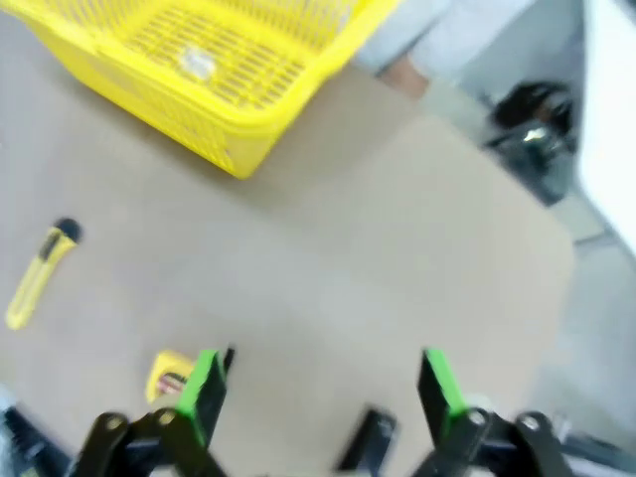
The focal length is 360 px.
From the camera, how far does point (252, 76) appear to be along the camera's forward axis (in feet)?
1.301

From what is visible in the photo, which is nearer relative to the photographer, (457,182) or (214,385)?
(214,385)

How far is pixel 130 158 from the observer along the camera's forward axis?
35.6cm

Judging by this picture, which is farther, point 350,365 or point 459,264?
point 459,264

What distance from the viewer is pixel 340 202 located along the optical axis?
0.395 meters

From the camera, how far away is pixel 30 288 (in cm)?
30.2

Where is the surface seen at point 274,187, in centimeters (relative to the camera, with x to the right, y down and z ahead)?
(-4.7, -6.4, 38.3)

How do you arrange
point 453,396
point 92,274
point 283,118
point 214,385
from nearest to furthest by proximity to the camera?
point 453,396, point 214,385, point 283,118, point 92,274

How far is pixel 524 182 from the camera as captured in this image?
111.6 cm

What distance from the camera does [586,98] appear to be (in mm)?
582

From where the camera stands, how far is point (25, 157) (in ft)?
1.078

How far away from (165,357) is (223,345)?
60mm

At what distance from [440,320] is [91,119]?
47.7 cm

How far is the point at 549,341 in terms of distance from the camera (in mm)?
425

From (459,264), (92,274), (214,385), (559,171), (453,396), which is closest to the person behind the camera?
(453,396)

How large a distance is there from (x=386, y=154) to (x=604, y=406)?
2231 millimetres

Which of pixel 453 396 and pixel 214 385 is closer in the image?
pixel 453 396

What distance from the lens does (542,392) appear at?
1432 mm

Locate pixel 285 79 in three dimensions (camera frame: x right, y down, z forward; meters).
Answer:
(-0.039, -0.201, 0.404)

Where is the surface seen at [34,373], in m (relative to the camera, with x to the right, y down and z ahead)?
(-0.316, 0.141, 0.294)

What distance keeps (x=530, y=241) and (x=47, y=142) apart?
0.643 m

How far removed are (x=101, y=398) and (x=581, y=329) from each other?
6.809ft

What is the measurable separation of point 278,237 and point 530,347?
361 mm
